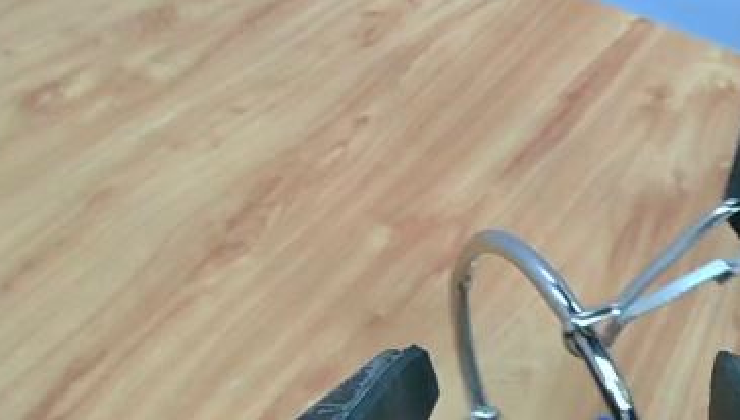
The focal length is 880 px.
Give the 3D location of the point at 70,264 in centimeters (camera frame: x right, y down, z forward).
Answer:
(-16.2, 3.2, 54.0)

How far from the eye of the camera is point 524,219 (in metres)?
0.564

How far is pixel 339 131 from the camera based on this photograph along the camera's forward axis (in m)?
0.627

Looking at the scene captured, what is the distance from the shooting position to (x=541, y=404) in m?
0.458

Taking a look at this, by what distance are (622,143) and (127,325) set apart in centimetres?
34.6

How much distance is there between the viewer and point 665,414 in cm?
44.8

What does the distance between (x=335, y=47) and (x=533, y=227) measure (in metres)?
0.236

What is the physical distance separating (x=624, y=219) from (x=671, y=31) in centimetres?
25.3

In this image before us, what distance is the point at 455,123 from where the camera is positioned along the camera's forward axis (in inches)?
25.07

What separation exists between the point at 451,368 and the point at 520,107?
9.75 inches

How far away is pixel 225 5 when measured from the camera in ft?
2.451

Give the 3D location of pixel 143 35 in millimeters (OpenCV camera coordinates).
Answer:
(-160, -127, 711)

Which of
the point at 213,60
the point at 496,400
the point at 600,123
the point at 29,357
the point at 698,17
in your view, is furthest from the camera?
the point at 698,17

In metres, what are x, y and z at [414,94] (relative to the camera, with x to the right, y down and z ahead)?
(0.036, -0.084, 0.661)

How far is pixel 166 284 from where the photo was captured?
1.725 ft

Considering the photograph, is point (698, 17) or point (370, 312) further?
point (698, 17)

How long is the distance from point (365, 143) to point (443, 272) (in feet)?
0.427

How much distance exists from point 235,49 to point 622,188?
30.7 centimetres

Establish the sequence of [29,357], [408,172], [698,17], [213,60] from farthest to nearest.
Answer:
[698,17], [213,60], [408,172], [29,357]

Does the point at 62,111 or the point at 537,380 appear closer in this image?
the point at 537,380

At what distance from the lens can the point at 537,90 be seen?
0.667 meters

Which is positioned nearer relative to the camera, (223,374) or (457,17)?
(223,374)

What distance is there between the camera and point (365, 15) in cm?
74.0
